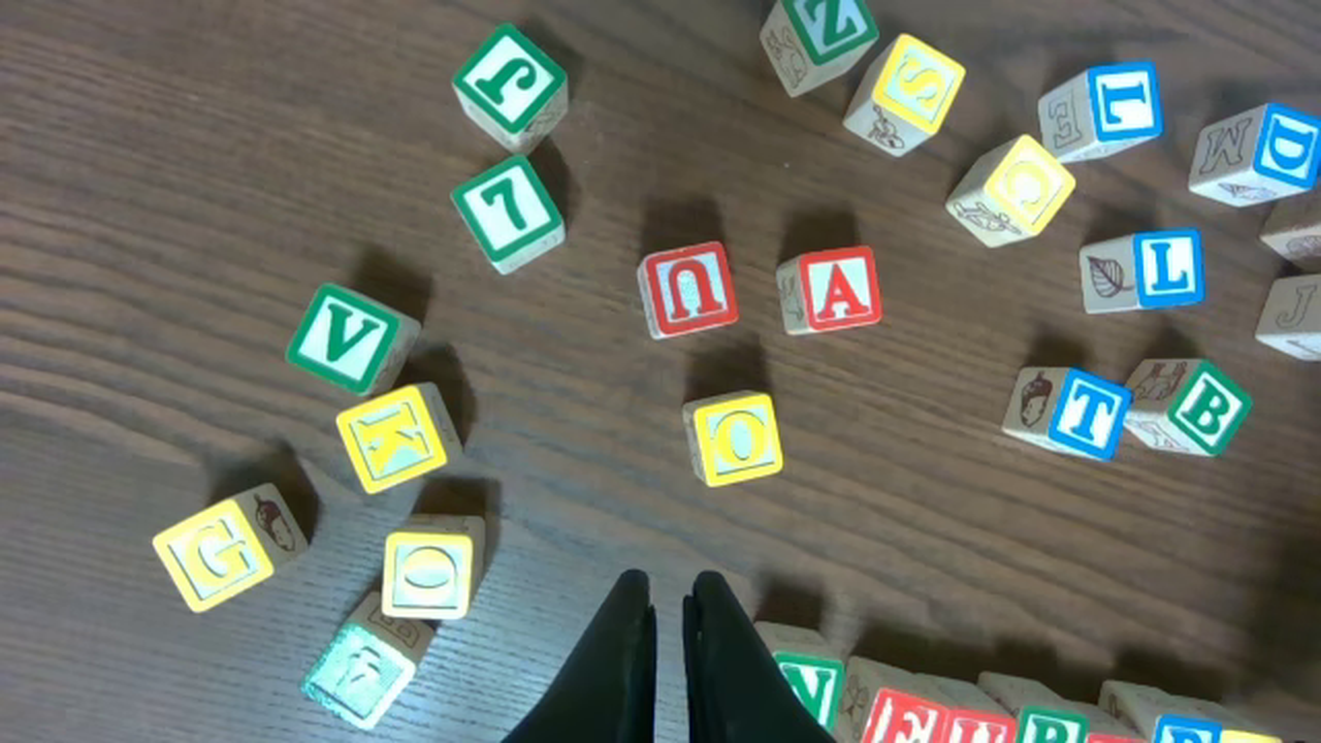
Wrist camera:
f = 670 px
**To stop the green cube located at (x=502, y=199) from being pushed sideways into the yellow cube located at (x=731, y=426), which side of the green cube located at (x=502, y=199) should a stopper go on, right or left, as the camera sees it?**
Right.

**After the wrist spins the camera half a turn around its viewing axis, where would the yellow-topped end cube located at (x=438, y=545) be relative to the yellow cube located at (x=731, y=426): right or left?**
Right.

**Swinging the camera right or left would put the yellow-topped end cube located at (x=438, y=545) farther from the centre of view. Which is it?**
Right.

